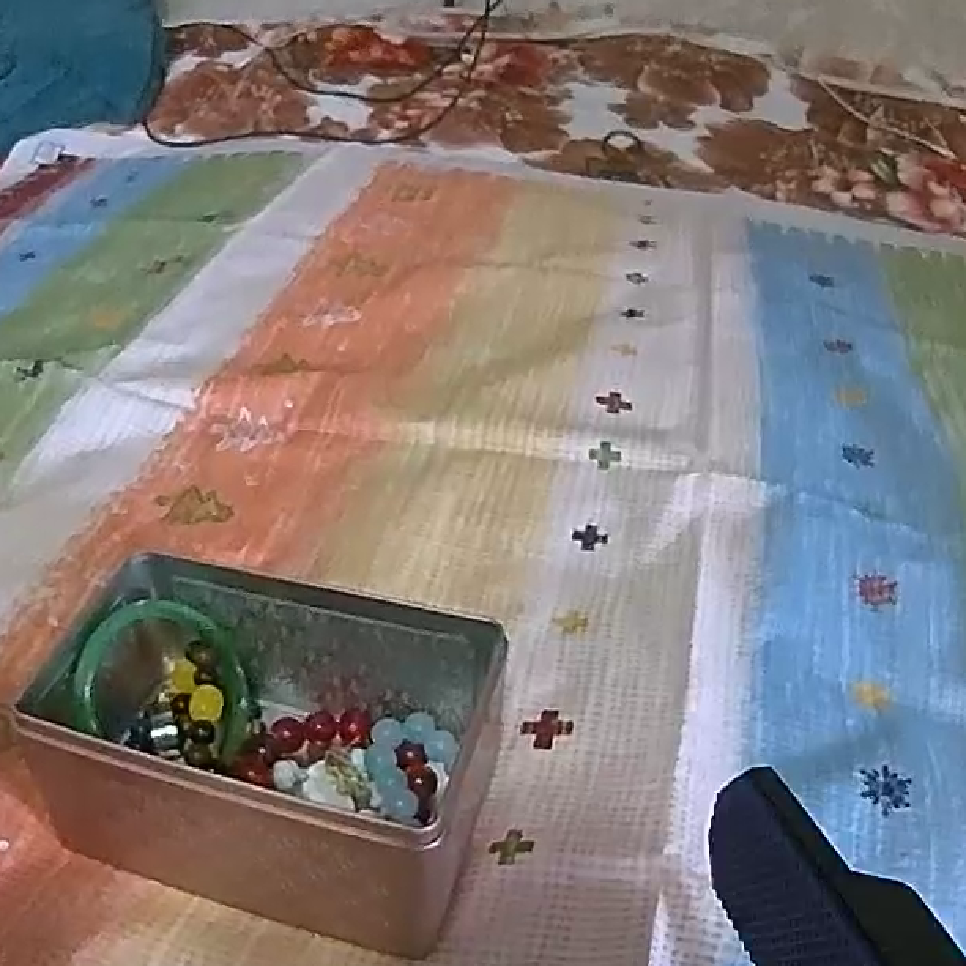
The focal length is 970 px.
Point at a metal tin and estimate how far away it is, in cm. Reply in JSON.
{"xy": [361, 878], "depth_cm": 26.6}
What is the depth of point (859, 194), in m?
0.774
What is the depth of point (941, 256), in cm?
68.9
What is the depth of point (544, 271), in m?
0.653
